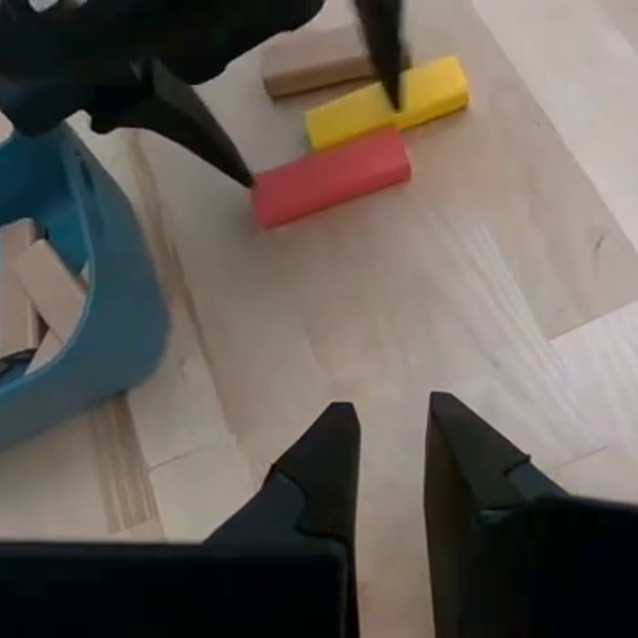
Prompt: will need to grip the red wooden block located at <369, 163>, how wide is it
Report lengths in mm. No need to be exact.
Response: Around 26 mm, I'd say.

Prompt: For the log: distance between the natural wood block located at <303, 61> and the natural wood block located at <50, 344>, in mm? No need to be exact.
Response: That's roughly 191 mm.

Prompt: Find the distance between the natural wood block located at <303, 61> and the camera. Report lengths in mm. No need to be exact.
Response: That's 292 mm.

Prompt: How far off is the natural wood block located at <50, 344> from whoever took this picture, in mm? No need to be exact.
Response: About 280 mm from the camera.

